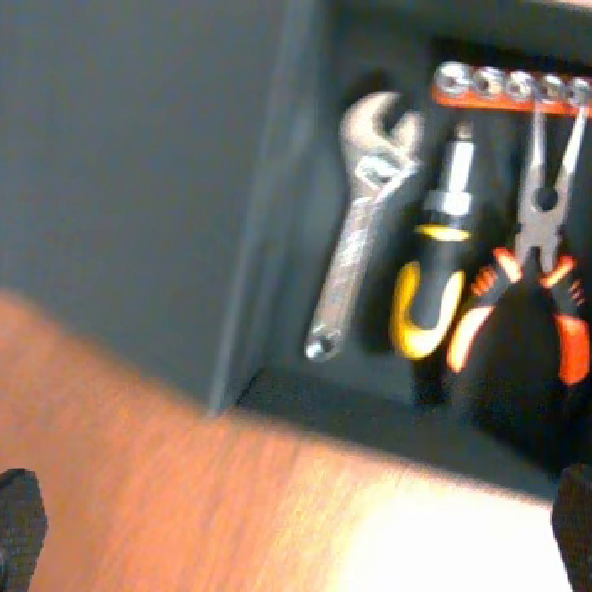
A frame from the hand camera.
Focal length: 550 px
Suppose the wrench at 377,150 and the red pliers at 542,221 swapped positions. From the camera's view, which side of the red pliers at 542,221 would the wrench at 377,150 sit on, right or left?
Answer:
right
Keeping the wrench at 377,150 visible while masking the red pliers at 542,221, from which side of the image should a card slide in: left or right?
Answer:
right
